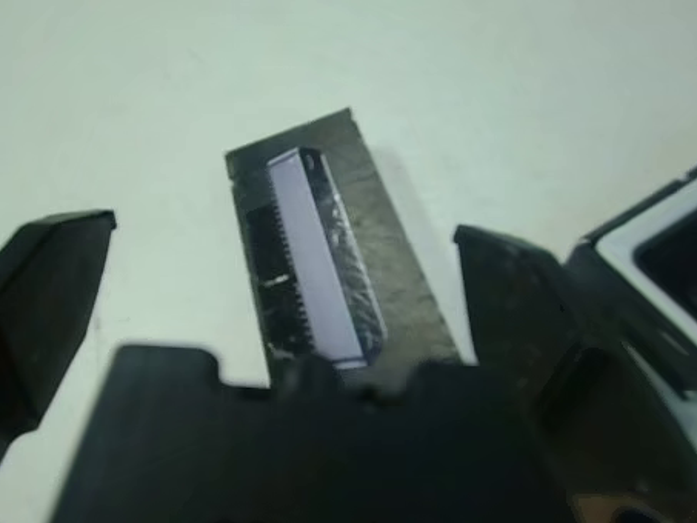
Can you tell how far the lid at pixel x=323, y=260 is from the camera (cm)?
approximately 14.6 centimeters
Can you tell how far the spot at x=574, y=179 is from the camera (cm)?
approximately 18.7 centimeters
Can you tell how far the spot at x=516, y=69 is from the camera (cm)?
approximately 21.6 centimeters
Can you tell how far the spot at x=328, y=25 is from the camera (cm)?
approximately 25.0 centimeters
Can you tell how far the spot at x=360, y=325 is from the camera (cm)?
approximately 13.4 centimeters
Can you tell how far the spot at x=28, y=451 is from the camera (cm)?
approximately 16.1 centimeters
